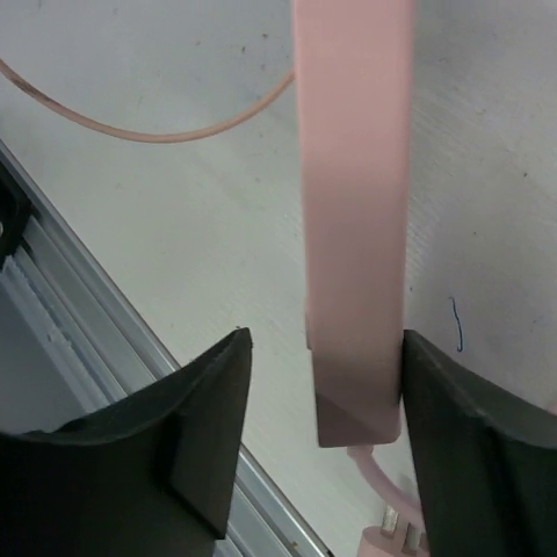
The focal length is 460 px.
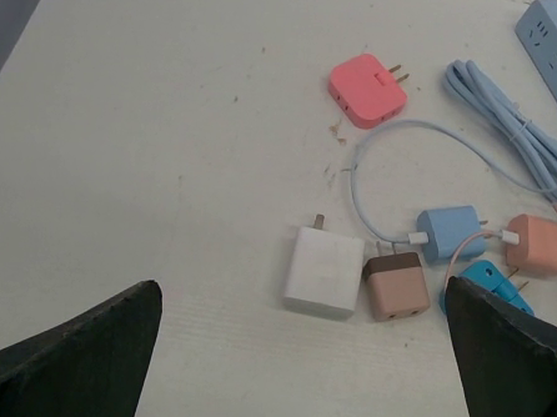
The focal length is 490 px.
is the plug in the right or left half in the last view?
right
